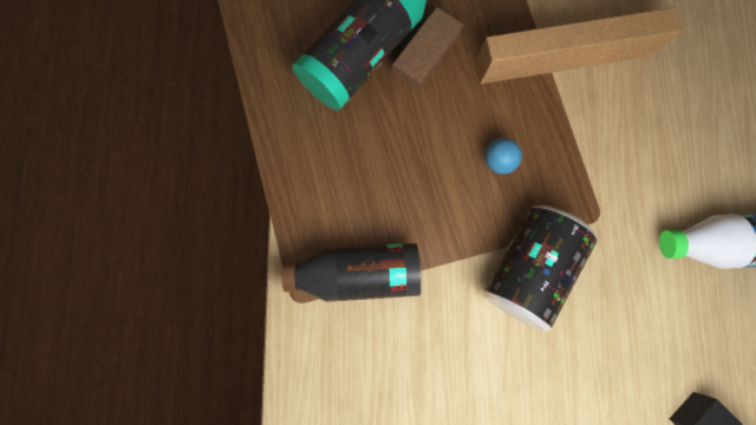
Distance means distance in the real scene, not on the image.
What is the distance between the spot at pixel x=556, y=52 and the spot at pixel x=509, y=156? 12.4 cm.
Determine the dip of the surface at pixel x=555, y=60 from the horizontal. 90 deg.
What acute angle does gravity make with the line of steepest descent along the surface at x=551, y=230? 64 deg.
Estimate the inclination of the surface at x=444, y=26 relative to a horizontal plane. 0 deg.
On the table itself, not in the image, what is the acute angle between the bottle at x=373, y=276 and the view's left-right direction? 4 deg.
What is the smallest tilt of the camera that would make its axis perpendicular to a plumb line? 81 deg.
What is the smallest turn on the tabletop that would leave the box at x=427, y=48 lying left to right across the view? 54 deg.
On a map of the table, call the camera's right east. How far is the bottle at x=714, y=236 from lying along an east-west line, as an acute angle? 3 deg.
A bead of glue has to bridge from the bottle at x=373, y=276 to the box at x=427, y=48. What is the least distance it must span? 18.2 cm.
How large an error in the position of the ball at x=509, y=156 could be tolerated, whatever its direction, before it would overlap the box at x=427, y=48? 10.4 cm.
